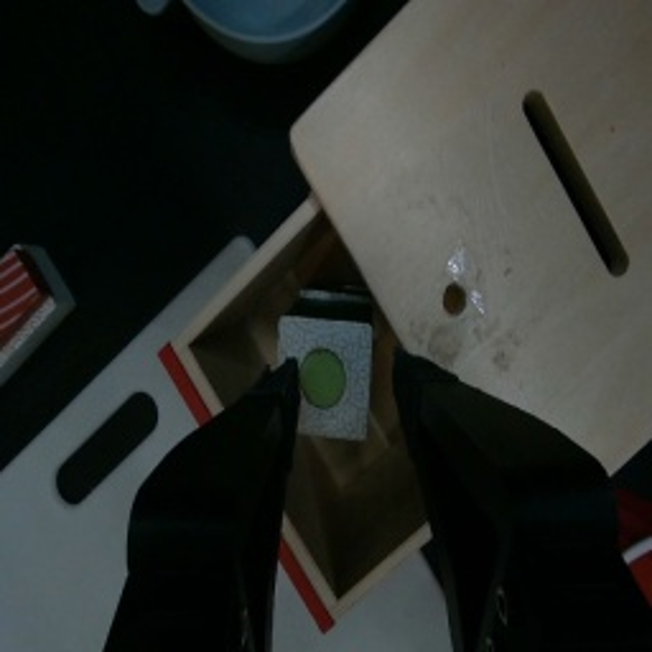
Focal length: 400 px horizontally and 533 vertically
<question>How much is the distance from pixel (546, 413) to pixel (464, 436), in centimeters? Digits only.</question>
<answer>9.6</answer>
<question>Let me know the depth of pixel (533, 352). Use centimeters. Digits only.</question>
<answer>16.3</answer>
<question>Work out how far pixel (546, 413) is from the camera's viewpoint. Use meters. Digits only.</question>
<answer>0.163</answer>
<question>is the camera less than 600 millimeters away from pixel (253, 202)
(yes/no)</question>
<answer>Yes.</answer>
